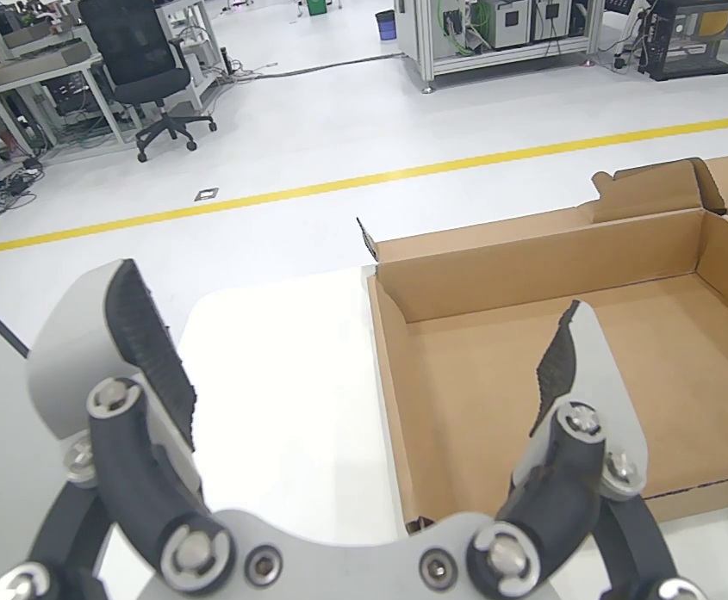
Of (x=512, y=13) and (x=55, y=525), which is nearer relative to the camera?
(x=55, y=525)

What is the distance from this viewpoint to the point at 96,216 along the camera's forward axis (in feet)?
7.508

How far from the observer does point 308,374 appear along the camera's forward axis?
1.300 ft

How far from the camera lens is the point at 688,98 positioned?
7.267 feet

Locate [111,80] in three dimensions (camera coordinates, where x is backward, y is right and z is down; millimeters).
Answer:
(-2686, -1769, -1536)

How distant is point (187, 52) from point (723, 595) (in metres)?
4.100

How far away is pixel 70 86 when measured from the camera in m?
3.270

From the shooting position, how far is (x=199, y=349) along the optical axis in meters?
0.432

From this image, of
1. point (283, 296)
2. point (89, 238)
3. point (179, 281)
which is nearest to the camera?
point (283, 296)

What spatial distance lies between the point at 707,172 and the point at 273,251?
1570 millimetres

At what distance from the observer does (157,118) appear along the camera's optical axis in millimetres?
3149

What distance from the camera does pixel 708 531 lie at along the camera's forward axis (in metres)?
0.246

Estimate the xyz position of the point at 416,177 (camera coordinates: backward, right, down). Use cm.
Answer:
(-201.3, 26.0, -60.2)

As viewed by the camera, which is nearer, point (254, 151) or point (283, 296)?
point (283, 296)

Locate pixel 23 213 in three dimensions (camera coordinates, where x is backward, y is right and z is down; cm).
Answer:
(-250.1, -221.4, -55.5)

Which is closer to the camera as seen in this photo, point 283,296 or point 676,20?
point 283,296

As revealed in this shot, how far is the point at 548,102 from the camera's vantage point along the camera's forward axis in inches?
95.75

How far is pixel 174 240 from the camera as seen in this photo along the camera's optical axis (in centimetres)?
195.2

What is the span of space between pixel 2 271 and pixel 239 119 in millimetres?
1884

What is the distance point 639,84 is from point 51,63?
405.6 cm

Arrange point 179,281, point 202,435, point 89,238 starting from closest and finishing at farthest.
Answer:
point 202,435 → point 179,281 → point 89,238

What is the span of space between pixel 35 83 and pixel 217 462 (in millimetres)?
4220

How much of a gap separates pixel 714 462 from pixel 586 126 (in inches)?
92.13
